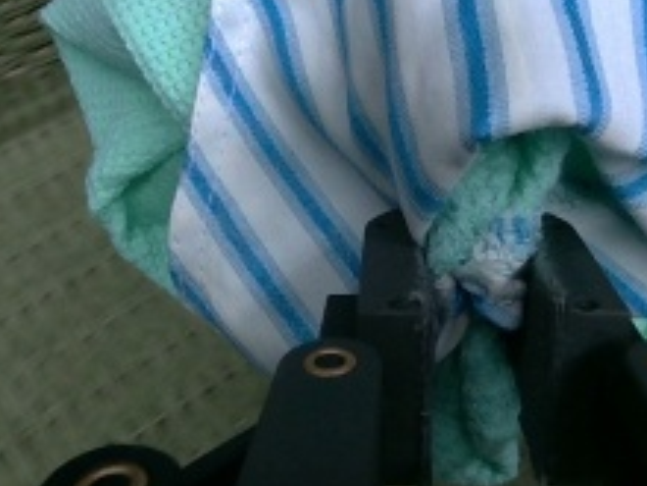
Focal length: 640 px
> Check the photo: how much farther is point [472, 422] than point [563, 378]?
Roughly 2.4 cm.
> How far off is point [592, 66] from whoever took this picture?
Roughly 7.3 cm.
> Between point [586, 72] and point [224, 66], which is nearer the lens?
Point [586, 72].
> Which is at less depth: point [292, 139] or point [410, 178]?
Point [410, 178].
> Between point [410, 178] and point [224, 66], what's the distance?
Roughly 3.8 cm.
